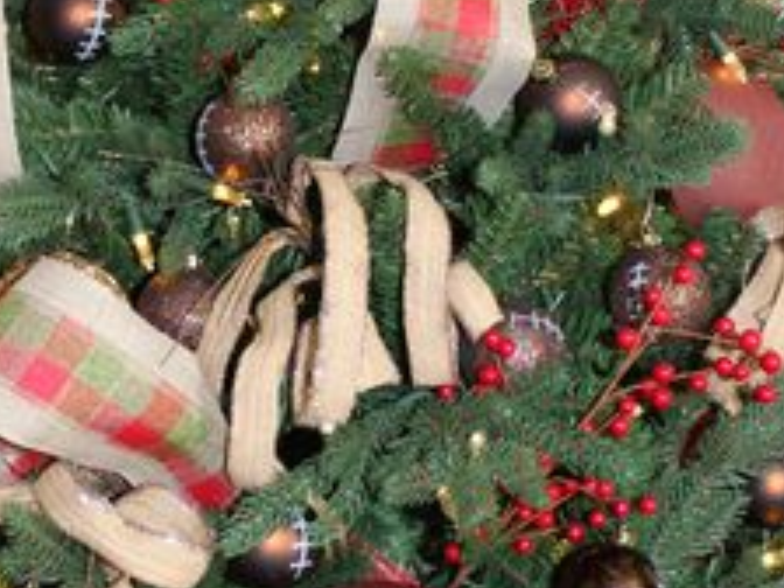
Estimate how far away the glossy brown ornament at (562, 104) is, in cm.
105.1
